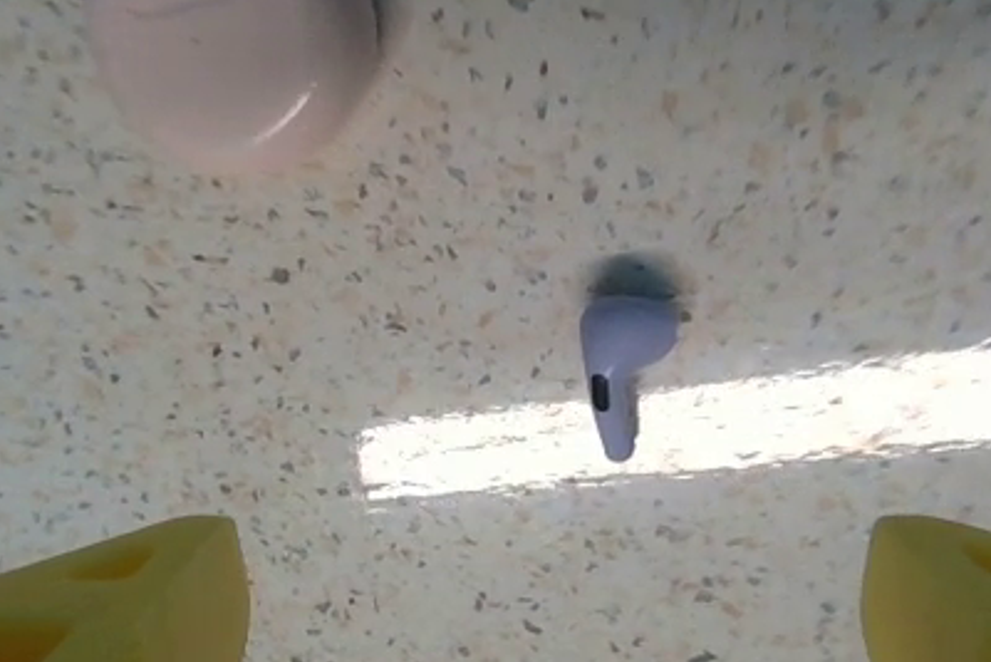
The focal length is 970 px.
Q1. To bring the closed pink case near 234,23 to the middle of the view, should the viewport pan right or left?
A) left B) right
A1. A

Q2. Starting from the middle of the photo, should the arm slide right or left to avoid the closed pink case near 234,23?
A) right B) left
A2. A

